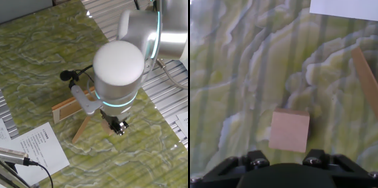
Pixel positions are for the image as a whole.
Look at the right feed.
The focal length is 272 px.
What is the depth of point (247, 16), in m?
0.398
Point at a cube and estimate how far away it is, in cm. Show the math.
Position in the image: (290, 130)
Endpoints: (270, 127), (308, 132)
Size in pixels = √((308 - 270)² + (132 - 127)²) = 38 px
True size ≈ 5.0 cm
Distance from the camera = focal length × true size / size in pixels = 272 × 5.0 / 38 = 35.8 cm
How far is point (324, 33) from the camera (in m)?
0.397
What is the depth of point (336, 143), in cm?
40.1
